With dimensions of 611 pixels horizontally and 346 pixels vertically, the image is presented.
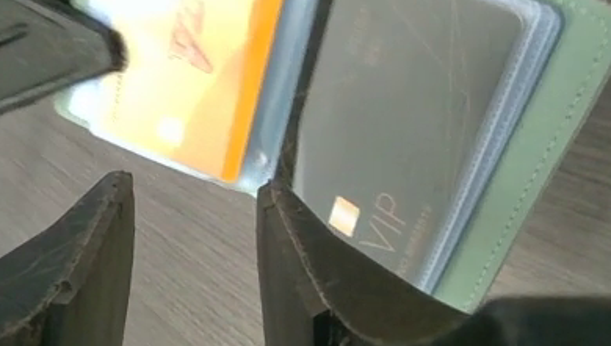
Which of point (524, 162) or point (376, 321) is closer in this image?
point (376, 321)

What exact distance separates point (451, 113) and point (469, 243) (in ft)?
0.117

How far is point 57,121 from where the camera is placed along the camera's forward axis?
474 mm

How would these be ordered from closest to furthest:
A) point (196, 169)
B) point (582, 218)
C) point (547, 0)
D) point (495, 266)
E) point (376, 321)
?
point (376, 321)
point (547, 0)
point (495, 266)
point (196, 169)
point (582, 218)

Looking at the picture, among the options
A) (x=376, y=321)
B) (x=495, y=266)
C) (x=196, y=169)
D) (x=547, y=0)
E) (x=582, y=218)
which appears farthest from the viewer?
(x=582, y=218)

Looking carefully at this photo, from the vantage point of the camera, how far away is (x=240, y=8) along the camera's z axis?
0.196 metres

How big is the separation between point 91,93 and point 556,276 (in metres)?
0.175

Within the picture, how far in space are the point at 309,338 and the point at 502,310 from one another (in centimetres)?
3.7

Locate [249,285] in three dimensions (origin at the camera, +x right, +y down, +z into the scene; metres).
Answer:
(-0.029, 0.056, 0.345)

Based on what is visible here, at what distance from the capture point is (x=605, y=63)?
16.2 cm

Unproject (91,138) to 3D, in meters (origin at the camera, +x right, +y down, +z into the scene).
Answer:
(-0.145, -0.023, 0.445)

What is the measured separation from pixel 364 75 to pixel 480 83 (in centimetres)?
3.1

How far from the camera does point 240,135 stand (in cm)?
21.2

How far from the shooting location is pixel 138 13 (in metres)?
0.206

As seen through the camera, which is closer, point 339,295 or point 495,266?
point 339,295

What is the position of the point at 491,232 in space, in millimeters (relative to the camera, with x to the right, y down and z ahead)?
(47, 15, 185)

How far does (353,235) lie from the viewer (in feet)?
0.669

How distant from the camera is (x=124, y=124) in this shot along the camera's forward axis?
0.223 m

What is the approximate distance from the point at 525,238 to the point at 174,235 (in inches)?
7.68

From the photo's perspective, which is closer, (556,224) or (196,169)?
(196,169)

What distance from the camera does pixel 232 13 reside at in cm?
19.7

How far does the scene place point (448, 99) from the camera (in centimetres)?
17.6

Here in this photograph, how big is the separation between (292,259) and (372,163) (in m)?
0.099
